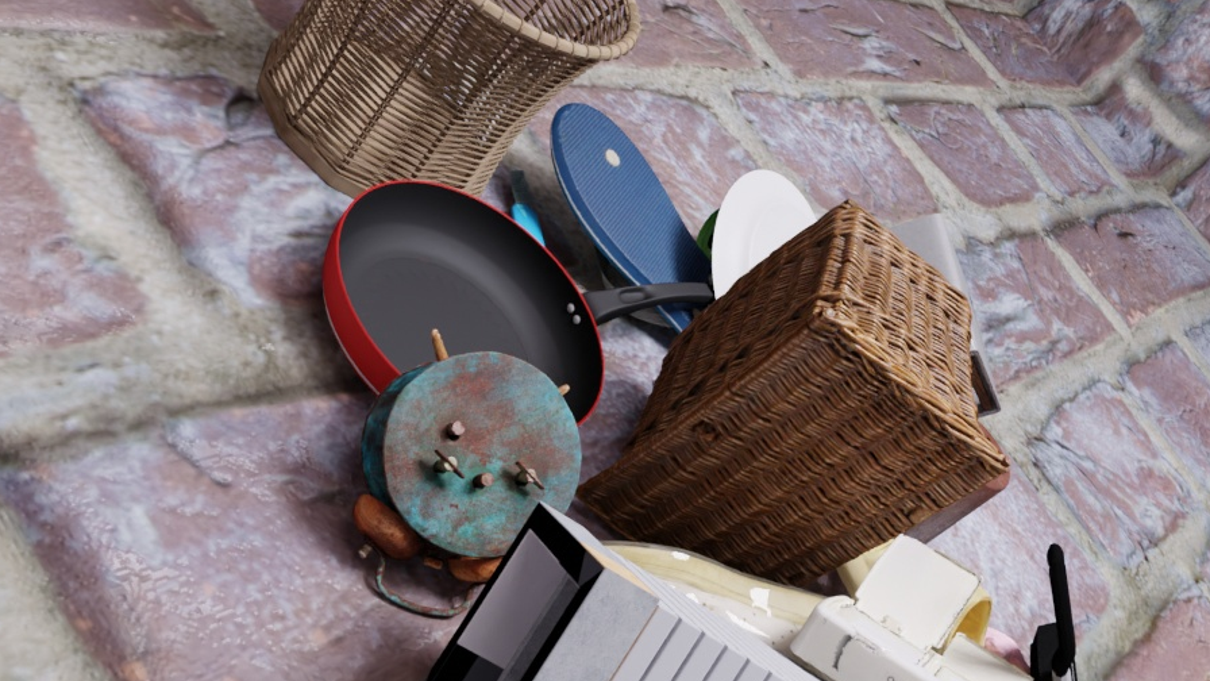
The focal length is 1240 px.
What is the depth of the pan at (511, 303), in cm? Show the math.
Opposite edges: (322, 276), (704, 298)
Actual span: about 27.7 cm
Span in pixels = sqrt((704 - 322)^2 + (298 - 276)^2) = 383 px
Distance from the camera = focal length * actual span / span in pixels = 1240 * 27.7 / 383 = 89.7 cm
